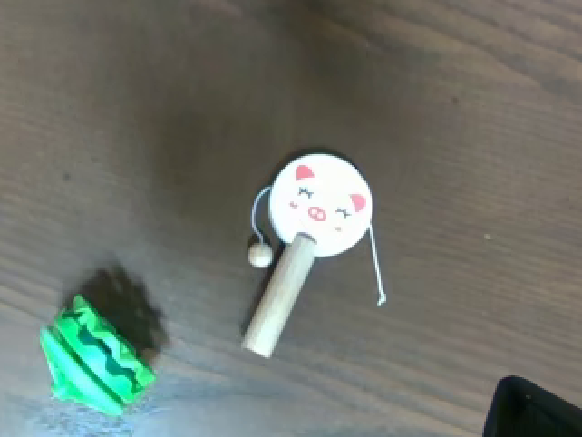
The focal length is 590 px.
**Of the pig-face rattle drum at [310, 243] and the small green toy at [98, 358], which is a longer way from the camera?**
The pig-face rattle drum is the more distant one.

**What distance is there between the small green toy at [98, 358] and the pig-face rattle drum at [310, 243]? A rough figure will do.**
Roughly 0.11 meters in a straight line.

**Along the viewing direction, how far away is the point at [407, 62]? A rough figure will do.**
The camera is 0.32 meters from the point at [407, 62].

